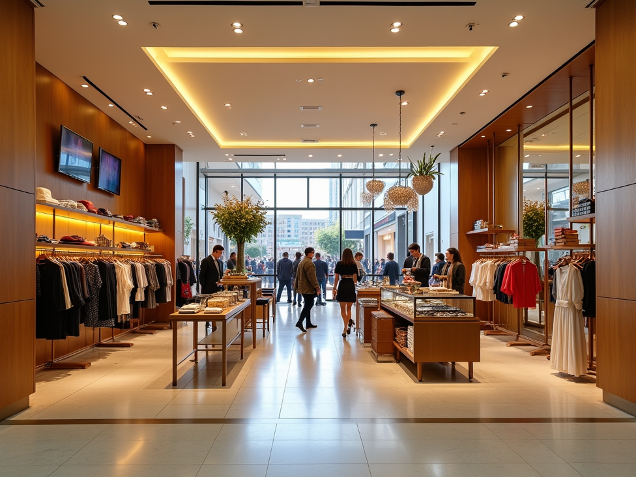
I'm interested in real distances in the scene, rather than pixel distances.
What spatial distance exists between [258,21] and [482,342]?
6387mm

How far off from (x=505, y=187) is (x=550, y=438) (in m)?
6.71

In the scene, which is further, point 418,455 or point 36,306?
point 36,306

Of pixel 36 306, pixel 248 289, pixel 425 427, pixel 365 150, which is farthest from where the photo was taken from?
pixel 365 150

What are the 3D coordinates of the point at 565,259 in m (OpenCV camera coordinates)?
(3.12, 0.26, 5.93)

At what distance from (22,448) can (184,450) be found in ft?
3.96

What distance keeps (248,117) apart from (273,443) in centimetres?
659

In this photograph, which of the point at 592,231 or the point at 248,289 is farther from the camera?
the point at 248,289

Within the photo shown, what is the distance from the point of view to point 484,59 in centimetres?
588

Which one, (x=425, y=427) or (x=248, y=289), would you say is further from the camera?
(x=248, y=289)

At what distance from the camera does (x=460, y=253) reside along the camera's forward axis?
33.5 feet

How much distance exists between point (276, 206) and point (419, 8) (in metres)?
10.8

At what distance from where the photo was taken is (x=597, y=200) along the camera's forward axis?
465cm

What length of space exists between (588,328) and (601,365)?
1.52 metres

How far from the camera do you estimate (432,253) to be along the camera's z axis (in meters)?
14.2

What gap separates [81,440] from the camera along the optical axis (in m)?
3.56

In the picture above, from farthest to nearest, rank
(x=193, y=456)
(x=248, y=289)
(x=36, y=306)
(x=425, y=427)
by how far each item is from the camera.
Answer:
(x=248, y=289)
(x=36, y=306)
(x=425, y=427)
(x=193, y=456)

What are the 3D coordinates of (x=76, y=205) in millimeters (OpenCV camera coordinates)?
(-3328, -454, 6376)

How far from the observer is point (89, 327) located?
7.27 metres

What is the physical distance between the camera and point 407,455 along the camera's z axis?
10.8ft

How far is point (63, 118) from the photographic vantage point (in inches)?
262

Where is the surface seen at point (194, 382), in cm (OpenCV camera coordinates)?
(-140, 164, 529)

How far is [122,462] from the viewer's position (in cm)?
316
